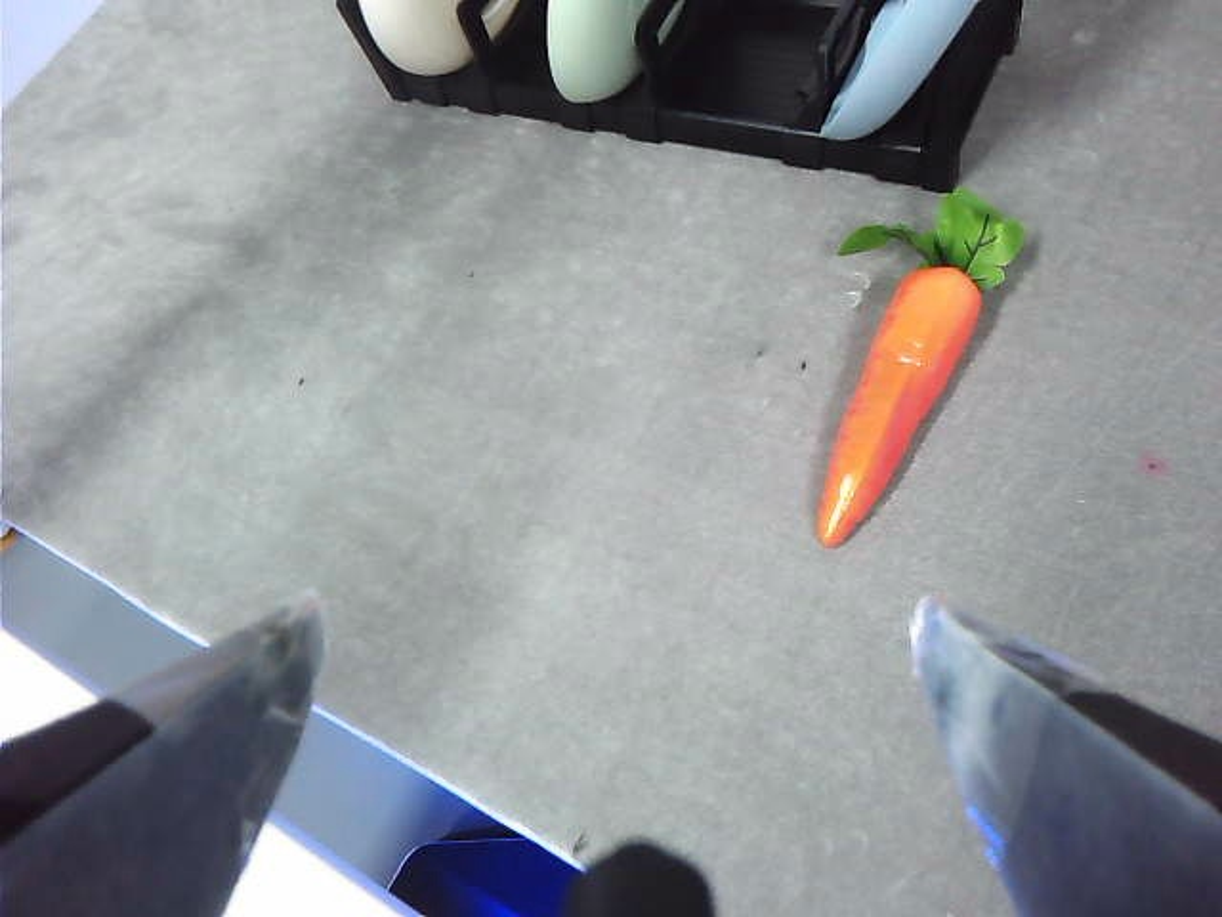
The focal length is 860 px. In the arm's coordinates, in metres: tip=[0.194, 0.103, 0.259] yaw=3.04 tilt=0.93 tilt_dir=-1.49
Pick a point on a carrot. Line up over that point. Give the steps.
Carrot: at (930, 316)
Spot straight below the gripper: (761, 835)
Offset right in the picture ≈ 0.093 m
Offset up in the picture ≈ 0.209 m
Picture right, in the arm's axes = (cos(yaw), sin(yaw)) = (cos(3.04), sin(3.04)) = (-0.995, 0.101)
Picture up, in the arm's axes = (-sin(yaw), cos(yaw)) = (-0.101, -0.995)
Move = offset right * picture right + offset up * picture up = 0.093 * (-0.995, 0.101) + 0.209 * (-0.101, -0.995) = (-0.114, -0.199) m
New position = tip + move = (0.194, 0.103) + (-0.114, -0.199) = (0.080, -0.096) m
Length of the move = sqrt((-0.114)^2 + (-0.199)^2) = 0.229 m
Lined up before the move (within 0.02 m)? 0.229 >= 0.02, so no
